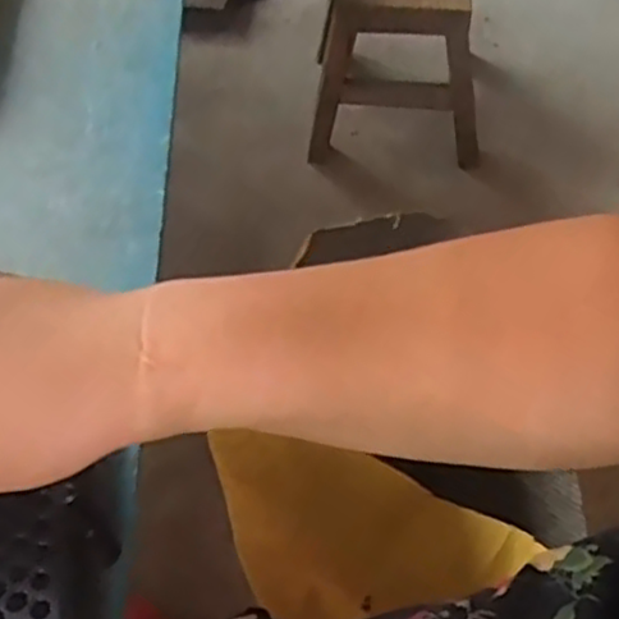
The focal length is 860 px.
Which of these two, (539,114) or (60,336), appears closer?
(60,336)

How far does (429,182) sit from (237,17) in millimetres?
435

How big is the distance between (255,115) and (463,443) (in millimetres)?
1002

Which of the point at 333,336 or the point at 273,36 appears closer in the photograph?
the point at 333,336

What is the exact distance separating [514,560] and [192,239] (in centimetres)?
59.4

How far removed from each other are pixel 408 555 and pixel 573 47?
3.221 feet

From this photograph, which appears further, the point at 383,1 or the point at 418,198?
the point at 418,198

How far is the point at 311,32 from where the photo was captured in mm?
1364

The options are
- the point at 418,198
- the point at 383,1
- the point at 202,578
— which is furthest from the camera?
the point at 418,198

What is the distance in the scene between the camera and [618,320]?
1.020ft

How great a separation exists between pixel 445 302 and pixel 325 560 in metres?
0.44

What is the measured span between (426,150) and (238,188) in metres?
0.29

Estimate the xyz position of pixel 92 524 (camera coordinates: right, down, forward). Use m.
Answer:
(-0.102, 0.101, 0.417)

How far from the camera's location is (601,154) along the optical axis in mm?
1325

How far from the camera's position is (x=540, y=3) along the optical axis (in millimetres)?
1390

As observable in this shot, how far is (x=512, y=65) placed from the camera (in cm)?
136.0

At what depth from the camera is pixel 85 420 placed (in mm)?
306

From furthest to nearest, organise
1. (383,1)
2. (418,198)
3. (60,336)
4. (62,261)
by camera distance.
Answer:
(418,198), (383,1), (62,261), (60,336)

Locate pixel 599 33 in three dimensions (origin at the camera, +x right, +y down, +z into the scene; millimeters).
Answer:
(477, -454, 1372)

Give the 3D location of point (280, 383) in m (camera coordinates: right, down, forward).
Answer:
(-0.010, 0.026, 0.314)

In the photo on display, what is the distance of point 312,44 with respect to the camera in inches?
53.37

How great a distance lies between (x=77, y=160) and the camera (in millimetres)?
621

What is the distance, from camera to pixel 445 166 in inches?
49.17
